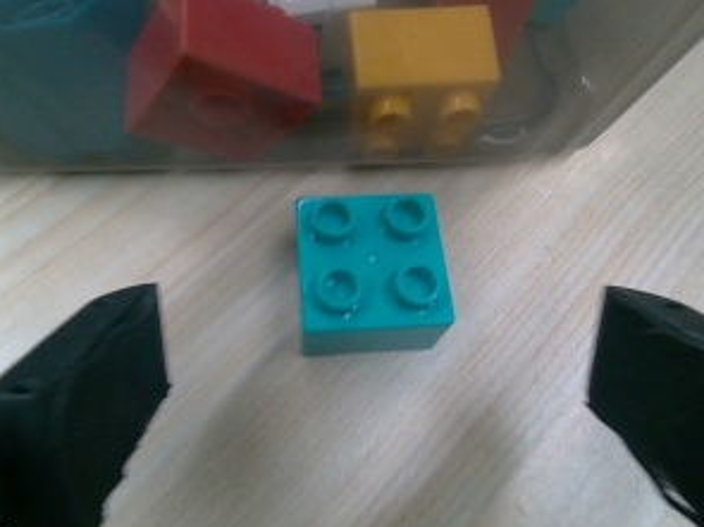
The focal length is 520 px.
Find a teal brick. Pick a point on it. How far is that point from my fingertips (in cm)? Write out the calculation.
Where the fingertips would meet: pixel (375, 320), depth ≈ 11.4 cm
Teal brick: pixel (373, 273), depth ≈ 11.1 cm
Forward = object depth − fingertip depth = 11.1 − 11.4 = -0.3 cm
Right of the fingertips ≈ -0.1 cm
Down from the fingertips ≈ -1.0 cm
Straight-line distance = √(forward² + right² + down²) = √((-0.3)² + (-0.1)² + (-1.0)²) = 1.0 cm
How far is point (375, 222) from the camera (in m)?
0.116
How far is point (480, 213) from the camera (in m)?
0.140
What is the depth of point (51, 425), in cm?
6.0
